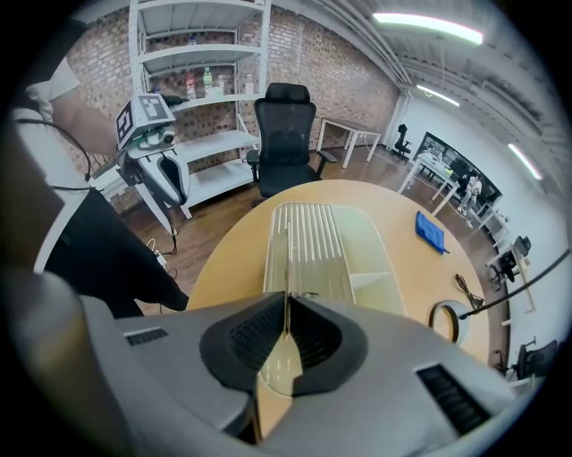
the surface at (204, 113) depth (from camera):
1.122 m
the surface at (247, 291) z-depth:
0.219 m
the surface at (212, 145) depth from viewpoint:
1.043 m
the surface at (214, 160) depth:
1.518 m
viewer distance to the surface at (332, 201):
0.401 m
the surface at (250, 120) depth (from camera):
1.472 m
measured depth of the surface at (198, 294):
0.204 m
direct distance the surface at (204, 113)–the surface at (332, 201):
1.742 m
